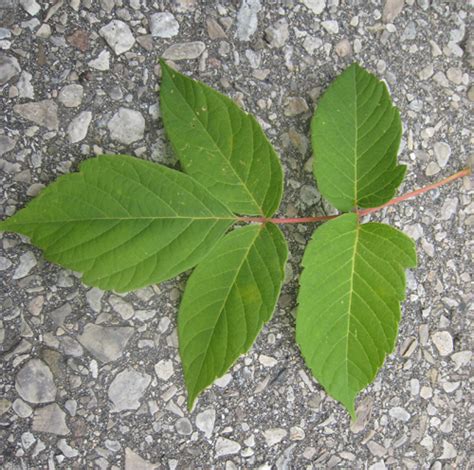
The estimated depth of the white stone at pixel (105, 341) from the camera is 37.0 centimetres.
Looking through the camera, the surface at (120, 246) is about 35.4 centimetres away.
The distance from the camera to the surface at (435, 294) exceeds that to the leaf midrib at pixel (108, 218) by 5.5 centimetres.
The white stone at pixel (105, 341) and the green leaf at pixel (350, 302) sit about 8.8 centimetres from each other.
The estimated distance from the surface at (120, 246) to the leaf midrib at pixel (108, 218) is 1.0 centimetres.
Measured from the camera, the green leaf at pixel (350, 302) is 37.1 centimetres away.
The distance separating the surface at (348, 20) and the surface at (283, 94) is roughly 4.0 centimetres.
The range from the camera to the surface at (283, 94) is 38.9 centimetres.
